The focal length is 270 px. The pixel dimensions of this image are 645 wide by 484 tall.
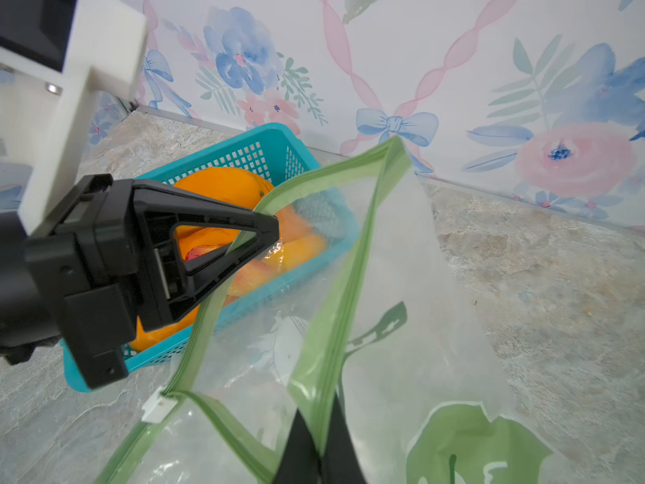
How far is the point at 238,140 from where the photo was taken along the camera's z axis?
44.5 centimetres

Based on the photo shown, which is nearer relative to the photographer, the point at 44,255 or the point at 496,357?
the point at 44,255

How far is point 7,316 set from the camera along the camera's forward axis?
110mm

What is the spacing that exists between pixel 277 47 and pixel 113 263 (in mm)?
484

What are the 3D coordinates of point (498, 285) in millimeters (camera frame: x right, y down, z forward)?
(268, 62, 412)

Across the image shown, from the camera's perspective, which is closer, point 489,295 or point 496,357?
point 496,357

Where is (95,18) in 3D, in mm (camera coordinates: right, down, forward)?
(-83, -76, 99)

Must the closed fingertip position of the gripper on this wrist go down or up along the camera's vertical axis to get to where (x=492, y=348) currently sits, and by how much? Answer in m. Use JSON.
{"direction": "down", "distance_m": 0.085}

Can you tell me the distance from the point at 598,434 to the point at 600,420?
1.6 cm

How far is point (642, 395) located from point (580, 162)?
0.991ft

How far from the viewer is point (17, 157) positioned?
0.380 ft

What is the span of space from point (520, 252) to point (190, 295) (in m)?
0.488

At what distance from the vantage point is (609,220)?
46.9 cm

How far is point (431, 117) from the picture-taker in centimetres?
45.4

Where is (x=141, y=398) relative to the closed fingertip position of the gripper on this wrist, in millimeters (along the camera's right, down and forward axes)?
(-237, 140, 258)

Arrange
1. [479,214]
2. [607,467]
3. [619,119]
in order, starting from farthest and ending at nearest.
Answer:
[479,214] > [619,119] > [607,467]

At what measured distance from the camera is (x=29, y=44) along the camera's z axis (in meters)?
0.093

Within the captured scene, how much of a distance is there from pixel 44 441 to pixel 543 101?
77.3 centimetres

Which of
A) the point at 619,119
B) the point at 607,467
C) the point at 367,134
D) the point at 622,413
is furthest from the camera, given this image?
the point at 367,134

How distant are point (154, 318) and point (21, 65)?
0.357ft

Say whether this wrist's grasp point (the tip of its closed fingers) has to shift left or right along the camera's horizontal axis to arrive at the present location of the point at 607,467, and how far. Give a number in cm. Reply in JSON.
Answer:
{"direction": "right", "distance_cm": 31.8}

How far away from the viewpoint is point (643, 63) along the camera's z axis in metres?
0.312

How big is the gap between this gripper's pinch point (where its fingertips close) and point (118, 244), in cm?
9.4

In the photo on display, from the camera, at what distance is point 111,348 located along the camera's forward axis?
4.45 inches

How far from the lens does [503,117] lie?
1.349ft

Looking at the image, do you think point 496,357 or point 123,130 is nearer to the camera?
point 496,357

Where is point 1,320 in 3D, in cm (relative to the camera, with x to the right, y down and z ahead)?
(-13.1, 3.0, 11.0)
